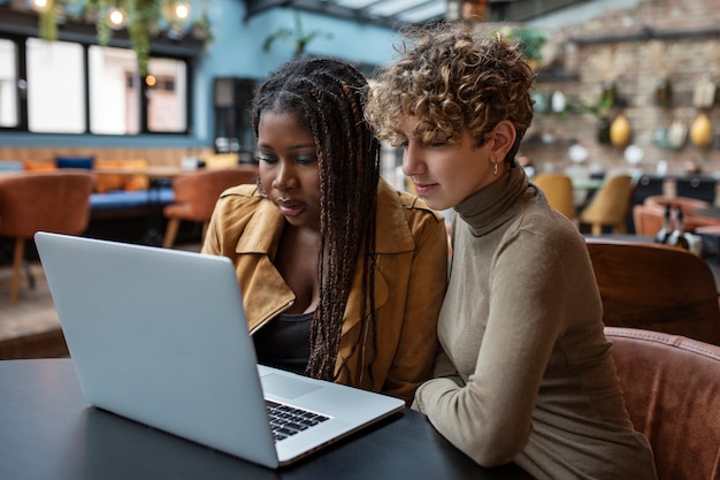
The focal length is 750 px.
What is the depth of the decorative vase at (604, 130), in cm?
970.3
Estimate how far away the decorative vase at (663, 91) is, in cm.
922.7
